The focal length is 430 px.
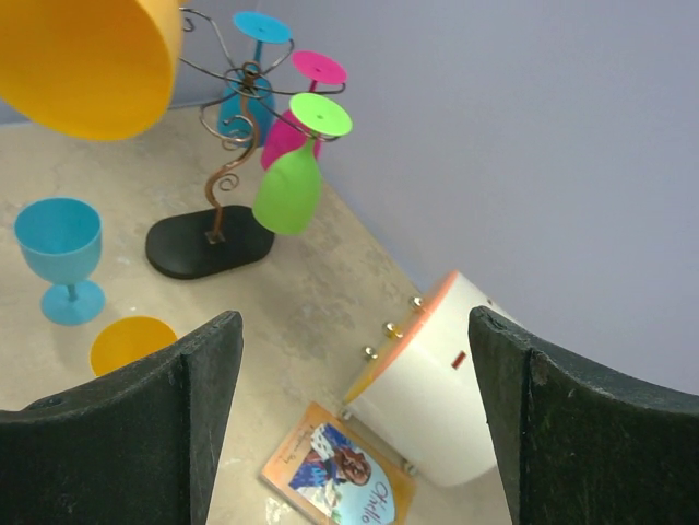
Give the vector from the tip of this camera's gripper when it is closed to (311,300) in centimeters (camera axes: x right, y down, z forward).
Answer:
(-7.8, 4.0, 60.4)

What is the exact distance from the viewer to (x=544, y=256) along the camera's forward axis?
68.7cm

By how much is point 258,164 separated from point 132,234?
0.310m

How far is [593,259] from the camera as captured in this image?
2.097ft

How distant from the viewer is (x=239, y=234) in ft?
2.465

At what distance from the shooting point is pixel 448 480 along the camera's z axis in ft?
1.733

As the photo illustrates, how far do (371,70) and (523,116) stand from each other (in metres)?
0.301

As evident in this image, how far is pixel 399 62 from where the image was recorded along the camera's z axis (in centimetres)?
74.4

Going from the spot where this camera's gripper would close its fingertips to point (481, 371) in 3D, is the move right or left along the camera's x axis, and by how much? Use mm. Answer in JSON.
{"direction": "right", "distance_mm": 41}

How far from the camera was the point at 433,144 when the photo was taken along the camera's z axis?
2.473ft

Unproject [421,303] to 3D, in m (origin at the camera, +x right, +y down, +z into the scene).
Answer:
(0.081, 0.045, 0.545)

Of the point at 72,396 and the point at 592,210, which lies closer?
the point at 72,396

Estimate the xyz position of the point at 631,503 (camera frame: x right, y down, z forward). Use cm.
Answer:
(4.3, 3.7, 6.6)

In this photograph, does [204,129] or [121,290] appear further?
[204,129]

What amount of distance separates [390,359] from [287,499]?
0.239 meters

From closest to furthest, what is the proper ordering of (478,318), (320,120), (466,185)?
1. (478,318)
2. (320,120)
3. (466,185)

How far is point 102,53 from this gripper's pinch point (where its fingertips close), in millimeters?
174

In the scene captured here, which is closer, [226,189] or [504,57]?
[504,57]

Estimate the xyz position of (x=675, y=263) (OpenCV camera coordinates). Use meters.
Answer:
(0.428, -0.007, 0.569)

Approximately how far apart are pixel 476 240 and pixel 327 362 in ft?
1.105

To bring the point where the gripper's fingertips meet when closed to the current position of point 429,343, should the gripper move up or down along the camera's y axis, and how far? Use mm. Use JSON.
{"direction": "down", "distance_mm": 69}

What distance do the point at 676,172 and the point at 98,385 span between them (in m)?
0.656

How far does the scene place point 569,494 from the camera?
8.0 centimetres

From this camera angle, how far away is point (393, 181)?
84.0 centimetres

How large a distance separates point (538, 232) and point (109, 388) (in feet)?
2.272

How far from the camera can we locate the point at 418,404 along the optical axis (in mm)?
489

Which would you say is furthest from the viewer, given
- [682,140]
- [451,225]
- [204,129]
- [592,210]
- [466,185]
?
[204,129]
